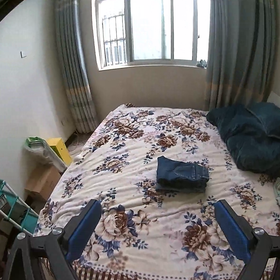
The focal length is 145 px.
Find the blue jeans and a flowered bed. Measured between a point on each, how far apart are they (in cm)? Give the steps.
Blue jeans: pixel (182, 174), depth ~ 75.3 cm
Flowered bed: pixel (132, 222), depth ~ 65.0 cm
Difference in the image plane ~ 34.1 cm
Depth difference = 75.3 - 65.0 = 10.3 cm
Distance = sqrt(difference in the image plane**2 + depth difference**2) = sqrt(34.1**2 + 10.3**2) = 35.6 cm
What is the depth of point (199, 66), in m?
1.373
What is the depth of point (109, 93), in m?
1.722
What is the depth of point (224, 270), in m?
0.461
